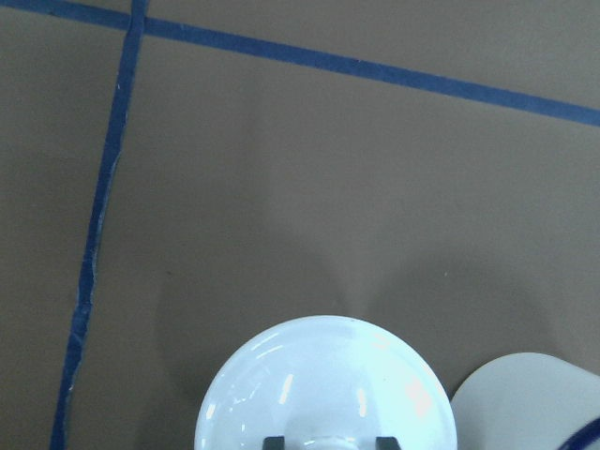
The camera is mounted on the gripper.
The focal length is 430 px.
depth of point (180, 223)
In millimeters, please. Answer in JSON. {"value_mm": 246}
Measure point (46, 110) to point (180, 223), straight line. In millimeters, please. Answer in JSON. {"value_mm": 100}
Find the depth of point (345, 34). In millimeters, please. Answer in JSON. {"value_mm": 252}
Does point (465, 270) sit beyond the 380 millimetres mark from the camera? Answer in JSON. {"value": false}
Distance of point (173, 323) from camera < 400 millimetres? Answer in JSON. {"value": true}
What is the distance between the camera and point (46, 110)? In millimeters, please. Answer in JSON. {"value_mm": 246}
